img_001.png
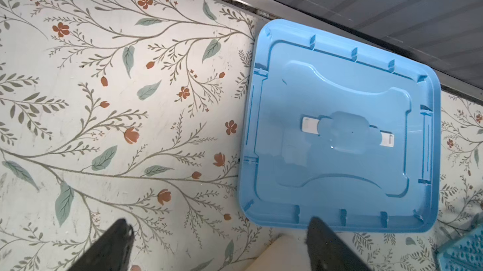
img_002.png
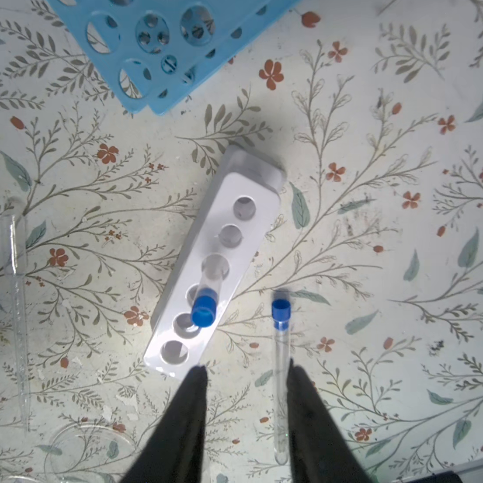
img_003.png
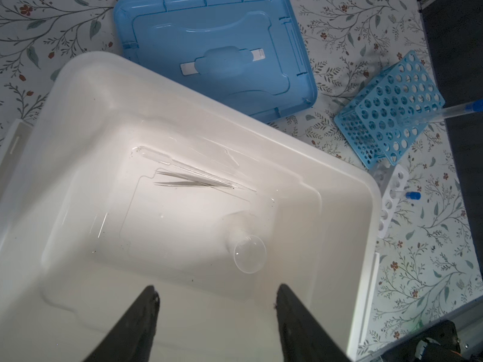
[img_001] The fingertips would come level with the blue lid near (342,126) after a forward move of 210mm.
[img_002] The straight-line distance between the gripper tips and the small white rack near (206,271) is 94mm.
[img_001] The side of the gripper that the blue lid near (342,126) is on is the right.
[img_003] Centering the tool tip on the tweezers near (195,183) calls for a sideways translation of 32mm left.
